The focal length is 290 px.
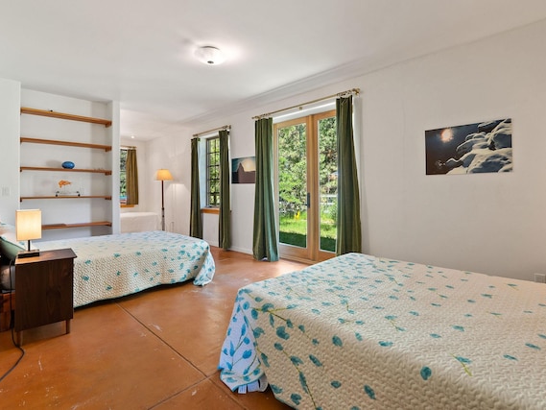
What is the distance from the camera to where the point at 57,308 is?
233 centimetres

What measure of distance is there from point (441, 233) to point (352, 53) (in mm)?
2179

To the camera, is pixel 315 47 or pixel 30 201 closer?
pixel 315 47

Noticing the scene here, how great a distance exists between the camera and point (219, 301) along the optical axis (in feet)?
10.1

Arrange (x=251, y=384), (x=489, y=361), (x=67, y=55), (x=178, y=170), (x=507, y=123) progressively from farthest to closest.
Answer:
(x=178, y=170)
(x=67, y=55)
(x=507, y=123)
(x=251, y=384)
(x=489, y=361)

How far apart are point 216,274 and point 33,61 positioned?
11.0 feet

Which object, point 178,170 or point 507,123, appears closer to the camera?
point 507,123

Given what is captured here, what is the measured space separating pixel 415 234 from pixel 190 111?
4.44 meters

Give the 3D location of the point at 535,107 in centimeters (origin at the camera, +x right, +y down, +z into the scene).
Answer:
(231, -86, 255)

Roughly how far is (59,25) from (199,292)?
2928 millimetres

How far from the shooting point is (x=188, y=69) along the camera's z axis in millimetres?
3652

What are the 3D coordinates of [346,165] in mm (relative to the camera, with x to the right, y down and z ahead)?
(940, -499, 3720)

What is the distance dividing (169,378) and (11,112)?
4322 millimetres

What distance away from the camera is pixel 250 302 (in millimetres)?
1738

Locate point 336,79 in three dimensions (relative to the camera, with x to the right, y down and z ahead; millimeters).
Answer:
(829, -1642, 3830)

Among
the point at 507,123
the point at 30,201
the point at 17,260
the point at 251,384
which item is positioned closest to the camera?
the point at 251,384

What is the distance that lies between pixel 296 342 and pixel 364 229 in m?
2.51

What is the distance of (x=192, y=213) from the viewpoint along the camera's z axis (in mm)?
6357

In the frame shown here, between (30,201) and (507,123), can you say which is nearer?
(507,123)

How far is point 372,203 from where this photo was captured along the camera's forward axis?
3.63 metres

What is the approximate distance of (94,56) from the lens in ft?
10.9

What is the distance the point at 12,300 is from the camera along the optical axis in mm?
2392

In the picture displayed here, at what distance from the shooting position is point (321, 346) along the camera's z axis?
4.37ft
